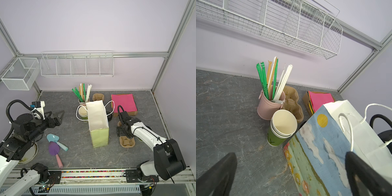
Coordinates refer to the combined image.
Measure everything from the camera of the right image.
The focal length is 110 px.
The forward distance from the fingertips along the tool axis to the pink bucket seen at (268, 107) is 312 mm.
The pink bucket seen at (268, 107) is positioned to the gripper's left.
